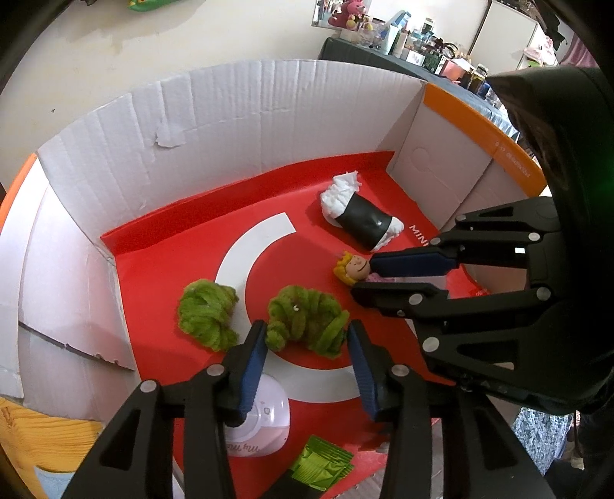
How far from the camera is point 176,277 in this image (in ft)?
0.46

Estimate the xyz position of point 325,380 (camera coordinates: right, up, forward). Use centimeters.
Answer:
(1.1, -6.6, 12.4)

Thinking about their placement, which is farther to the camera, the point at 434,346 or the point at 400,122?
the point at 400,122

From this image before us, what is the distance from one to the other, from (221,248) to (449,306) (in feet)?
0.46

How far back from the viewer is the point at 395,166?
0.703ft

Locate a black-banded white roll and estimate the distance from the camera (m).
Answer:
(361, 221), 0.164 m

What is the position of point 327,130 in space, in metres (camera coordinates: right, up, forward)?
(0.015, 0.100, 0.153)

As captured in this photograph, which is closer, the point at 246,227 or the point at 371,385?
the point at 371,385

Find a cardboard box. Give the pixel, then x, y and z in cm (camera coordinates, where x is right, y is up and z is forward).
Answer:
[215,127], at (-5.3, 8.0, 11.2)

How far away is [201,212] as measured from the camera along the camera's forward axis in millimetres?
153

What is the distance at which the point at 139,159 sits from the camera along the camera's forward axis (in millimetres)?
98

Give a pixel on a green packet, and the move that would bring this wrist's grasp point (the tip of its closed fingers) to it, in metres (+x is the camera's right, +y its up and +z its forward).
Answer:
(322, 466), offset (0.008, -0.066, -0.044)

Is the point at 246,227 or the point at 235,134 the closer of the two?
the point at 235,134

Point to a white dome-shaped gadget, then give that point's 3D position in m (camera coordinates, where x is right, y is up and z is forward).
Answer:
(265, 422), at (-0.019, -0.070, 0.087)

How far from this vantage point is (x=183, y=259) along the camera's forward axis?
0.15 metres

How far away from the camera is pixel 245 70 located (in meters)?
0.09

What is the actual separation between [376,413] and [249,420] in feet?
0.19

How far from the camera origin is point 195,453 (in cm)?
4.1

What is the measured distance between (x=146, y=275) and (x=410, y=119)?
0.821ft

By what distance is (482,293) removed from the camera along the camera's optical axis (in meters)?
0.16

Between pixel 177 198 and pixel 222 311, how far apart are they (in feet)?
0.27
